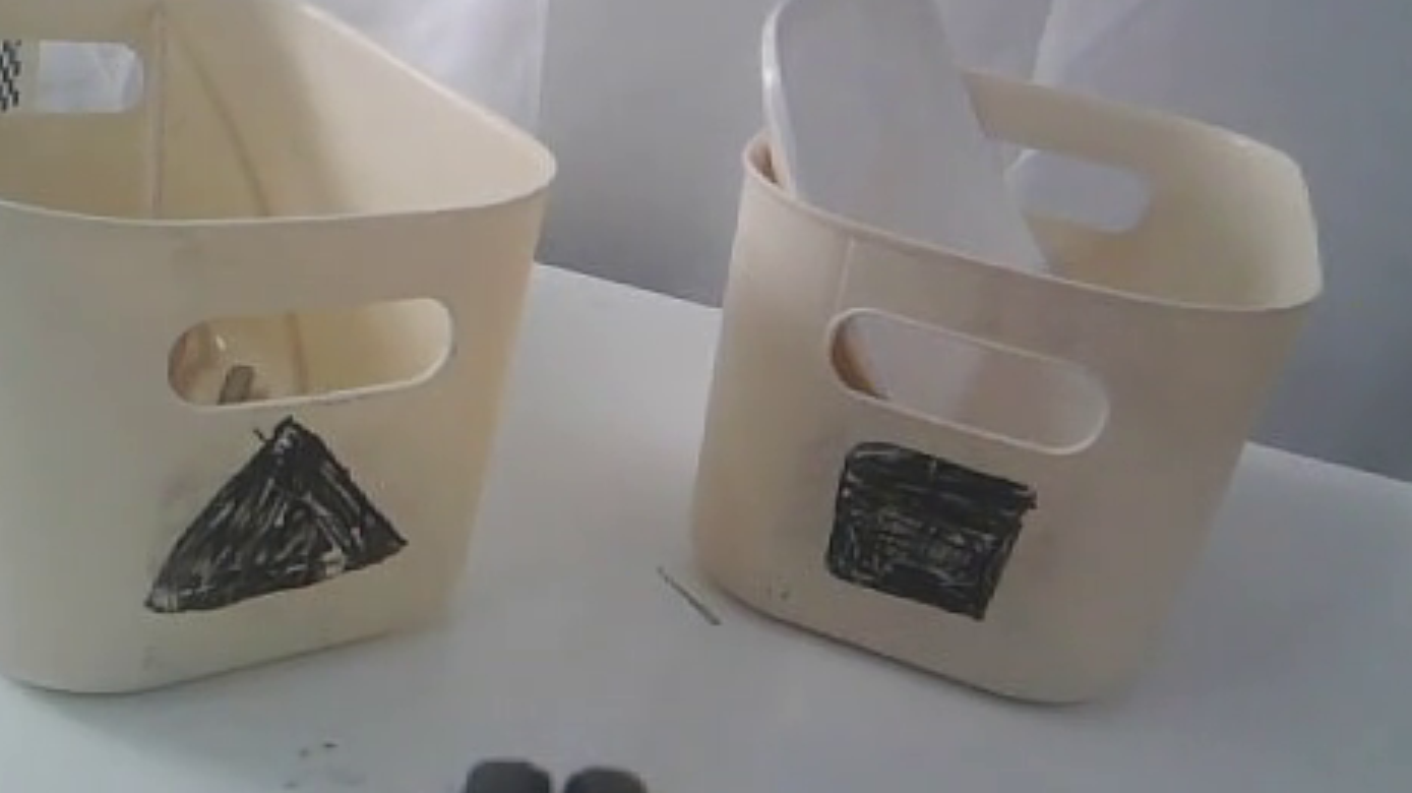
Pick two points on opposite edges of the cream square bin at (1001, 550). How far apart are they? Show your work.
Actual size ≈ 15.7 cm
Edge pixels: (725, 321), (1242, 441)
Size in the image = √((1242 − 725)² + (441 − 321)²) = 531 px
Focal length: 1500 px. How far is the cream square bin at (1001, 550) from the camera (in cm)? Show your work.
Depth = focal length × actual size / size in the image = 1500 × 15.7 / 531 = 44.4 cm
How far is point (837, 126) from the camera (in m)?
0.565
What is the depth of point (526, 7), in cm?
79.6
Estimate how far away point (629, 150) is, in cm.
81.1
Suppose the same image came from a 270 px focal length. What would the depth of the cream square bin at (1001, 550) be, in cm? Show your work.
Depth = focal length × actual size / size in the image = 270 × 15.7 / 531 = 8.0 cm
